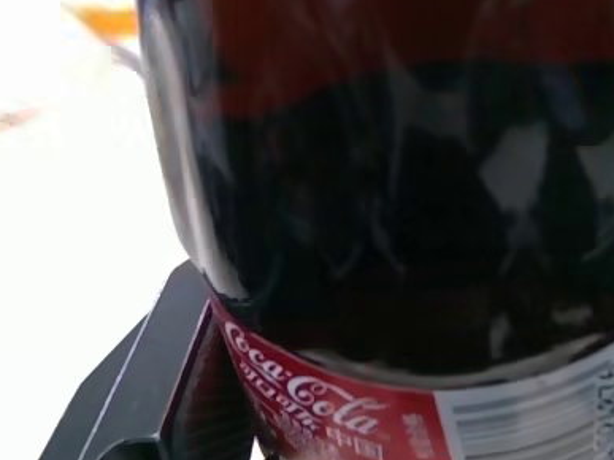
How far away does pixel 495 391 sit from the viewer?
51mm

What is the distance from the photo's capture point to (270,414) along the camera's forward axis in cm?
6.3

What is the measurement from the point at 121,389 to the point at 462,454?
0.03 meters

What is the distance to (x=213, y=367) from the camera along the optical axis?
0.220 feet

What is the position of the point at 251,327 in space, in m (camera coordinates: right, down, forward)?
(-0.005, 0.009, 0.057)

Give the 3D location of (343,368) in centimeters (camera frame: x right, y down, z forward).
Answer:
(0.3, 1.2, 5.3)

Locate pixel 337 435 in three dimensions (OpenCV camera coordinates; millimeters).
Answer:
(3, 19, 58)

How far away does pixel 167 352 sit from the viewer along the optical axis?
6.6cm

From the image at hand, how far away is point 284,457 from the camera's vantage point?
6.5 cm

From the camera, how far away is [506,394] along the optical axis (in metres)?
0.05

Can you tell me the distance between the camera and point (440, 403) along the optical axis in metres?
0.05

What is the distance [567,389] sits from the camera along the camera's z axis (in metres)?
0.05

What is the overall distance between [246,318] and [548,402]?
2.7cm

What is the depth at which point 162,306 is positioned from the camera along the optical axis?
2.82 inches
